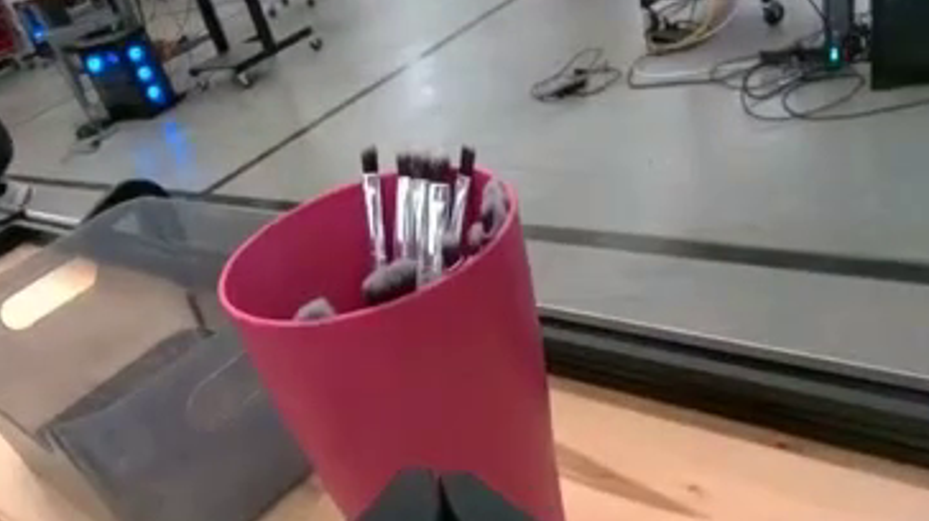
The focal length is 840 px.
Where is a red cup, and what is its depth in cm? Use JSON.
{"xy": [407, 356], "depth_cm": 18.3}
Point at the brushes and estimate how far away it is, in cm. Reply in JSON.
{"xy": [419, 210], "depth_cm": 21.2}
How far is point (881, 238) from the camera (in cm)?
176.4
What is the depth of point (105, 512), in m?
0.32
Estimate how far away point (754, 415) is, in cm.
29.2
